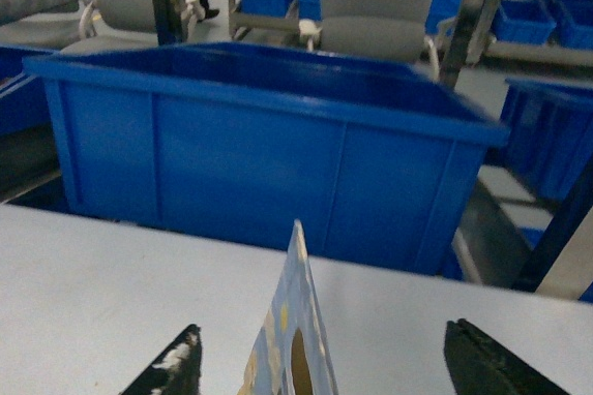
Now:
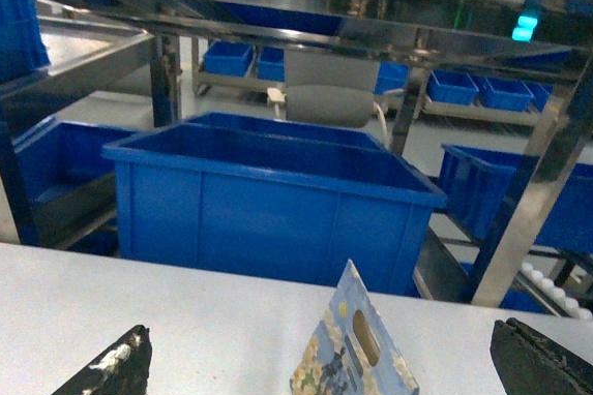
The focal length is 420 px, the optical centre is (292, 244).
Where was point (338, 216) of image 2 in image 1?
[344, 158]
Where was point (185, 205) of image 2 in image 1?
[136, 140]
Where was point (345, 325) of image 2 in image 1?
[284, 349]
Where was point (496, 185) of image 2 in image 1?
[579, 127]
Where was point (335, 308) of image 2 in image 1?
[277, 313]
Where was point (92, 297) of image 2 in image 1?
out of view
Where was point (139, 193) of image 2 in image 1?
[76, 124]
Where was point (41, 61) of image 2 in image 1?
out of view
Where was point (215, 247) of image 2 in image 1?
[180, 199]
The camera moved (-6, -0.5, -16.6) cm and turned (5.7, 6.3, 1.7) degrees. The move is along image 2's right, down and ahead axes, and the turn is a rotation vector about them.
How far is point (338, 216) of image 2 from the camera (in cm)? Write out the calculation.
In image 1: (344, 158)
Lens distortion: small
Corrected for the turn = (344, 158) rotated by (-5.7, -6.3, -1.7) degrees = (295, 201)
Shift in x = 295 - 338 = -43 px
Pixels from centre = 295 - 292 = 3 px
Depth = (focal length * move right - pixels from centre * move ahead) / shift = (420 * (-6) - 3 * (-16.6)) / (-43) = (-2520 - (-49.8)) / (-43) = -2470.2 / (-43) = 57.4 cm
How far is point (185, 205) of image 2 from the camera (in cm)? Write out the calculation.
In image 1: (136, 140)
Lens distortion: small
Corrected for the turn = (136, 140) rotated by (-5.7, -6.3, -1.7) degrees = (82, 185)
Shift in x = 82 - 185 = -103 px
Pixels from centre = 82 - 292 = -210 px
Depth = (focal length * move right - pixels from centre * move ahead) / shift = (420 * (-6) - (-210) * (-16.6)) / (-103) = (-2520 - 3486) / (-103) = -6006 / (-103) = 58.3 cm
